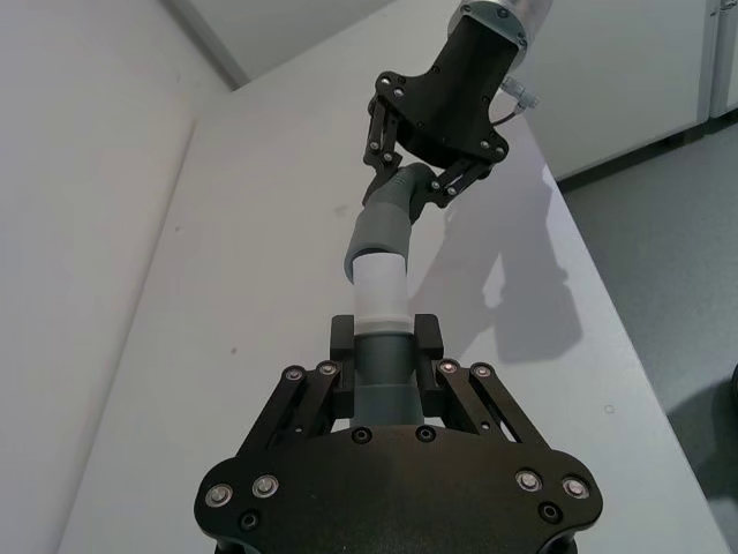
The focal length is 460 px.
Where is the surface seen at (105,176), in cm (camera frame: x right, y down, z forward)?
(-31.5, -12.3, 54.1)

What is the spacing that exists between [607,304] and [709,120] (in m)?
1.255

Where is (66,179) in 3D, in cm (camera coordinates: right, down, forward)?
(-32.6, -10.7, 48.6)

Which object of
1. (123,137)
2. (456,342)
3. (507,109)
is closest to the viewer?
(456,342)

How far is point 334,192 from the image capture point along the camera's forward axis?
0.479 metres

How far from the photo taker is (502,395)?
0.144 meters

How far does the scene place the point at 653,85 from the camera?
1026 mm

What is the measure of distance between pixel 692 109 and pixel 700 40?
0.564ft

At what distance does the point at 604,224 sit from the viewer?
1134 mm

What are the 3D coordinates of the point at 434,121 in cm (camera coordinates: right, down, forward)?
(3.9, -9.3, 26.9)

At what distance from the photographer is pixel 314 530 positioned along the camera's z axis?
3.62 inches

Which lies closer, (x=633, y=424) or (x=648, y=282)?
(x=633, y=424)

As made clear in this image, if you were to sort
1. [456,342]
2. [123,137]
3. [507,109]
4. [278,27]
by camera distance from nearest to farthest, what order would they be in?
[456,342] < [507,109] < [123,137] < [278,27]

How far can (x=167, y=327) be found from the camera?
1.551ft

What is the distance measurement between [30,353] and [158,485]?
17.6cm

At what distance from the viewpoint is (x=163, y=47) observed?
2.449 ft

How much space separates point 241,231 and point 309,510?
0.446 meters

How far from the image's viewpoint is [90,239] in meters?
0.496

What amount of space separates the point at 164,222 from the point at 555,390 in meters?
0.532

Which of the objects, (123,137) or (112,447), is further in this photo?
(123,137)

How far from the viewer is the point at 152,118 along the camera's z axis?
2.168 feet

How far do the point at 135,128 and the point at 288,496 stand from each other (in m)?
0.652

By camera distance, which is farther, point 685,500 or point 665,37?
point 665,37
